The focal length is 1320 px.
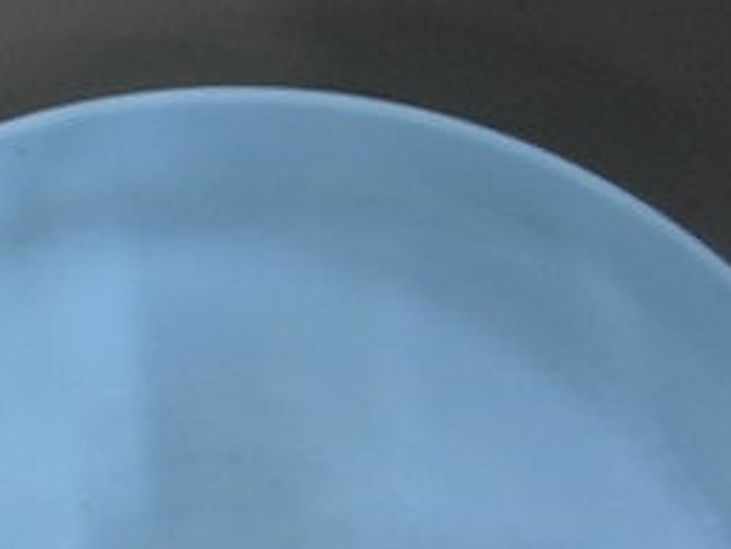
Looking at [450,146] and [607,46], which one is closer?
[450,146]

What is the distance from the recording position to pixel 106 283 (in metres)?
0.17

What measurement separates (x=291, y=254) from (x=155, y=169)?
0.076ft

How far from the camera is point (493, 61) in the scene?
18.3 centimetres

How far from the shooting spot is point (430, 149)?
0.16m

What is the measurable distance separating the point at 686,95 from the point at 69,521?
4.01 inches

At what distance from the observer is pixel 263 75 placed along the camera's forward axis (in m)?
0.18

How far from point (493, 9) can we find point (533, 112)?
15 millimetres

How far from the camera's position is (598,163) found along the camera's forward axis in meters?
0.19

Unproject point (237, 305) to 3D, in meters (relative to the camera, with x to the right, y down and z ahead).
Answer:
(-0.017, 0.004, 0.176)

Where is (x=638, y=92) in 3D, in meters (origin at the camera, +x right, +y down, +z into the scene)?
(0.037, -0.025, 0.187)

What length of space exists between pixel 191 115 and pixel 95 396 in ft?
0.14

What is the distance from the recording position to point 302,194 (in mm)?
171

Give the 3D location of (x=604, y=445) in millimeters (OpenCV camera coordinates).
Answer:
(31, 23, 184)

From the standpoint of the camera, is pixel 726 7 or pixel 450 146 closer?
pixel 450 146

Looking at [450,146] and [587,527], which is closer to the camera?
[450,146]

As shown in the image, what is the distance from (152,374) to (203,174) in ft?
0.09

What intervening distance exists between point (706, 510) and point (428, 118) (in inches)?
2.66

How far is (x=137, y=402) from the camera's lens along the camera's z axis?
0.575ft

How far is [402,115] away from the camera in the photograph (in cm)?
15.9

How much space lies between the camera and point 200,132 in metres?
0.16
